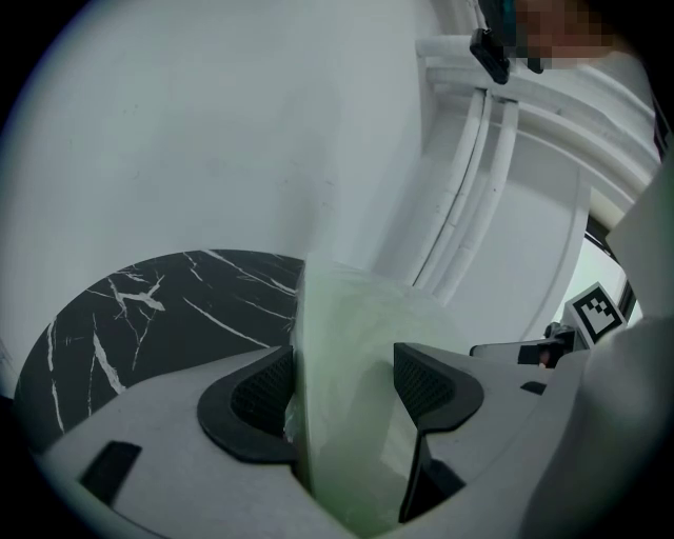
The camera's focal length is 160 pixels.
Q: For this image, determine the depth of the spot at <236, 200>. Answer in a sentence.
A: I'd say 13.2 in.
Q: Say the depth of the spot at <245, 240>. Answer in a sentence.
A: It's 15.7 in away.
Q: Please determine how far apart the spot at <257, 347> and the spot at <414, 391> are. Tell me briefly.
A: About 7.0 in, straight-line.
Q: Determine whether the spot at <414, 391> is positioned farther from the camera than the spot at <374, 241>. True or false?
A: False.
Q: Distance, the spot at <306, 240> to the spot at <245, 240>? Tell me briefly.
A: Roughly 8.4 in.
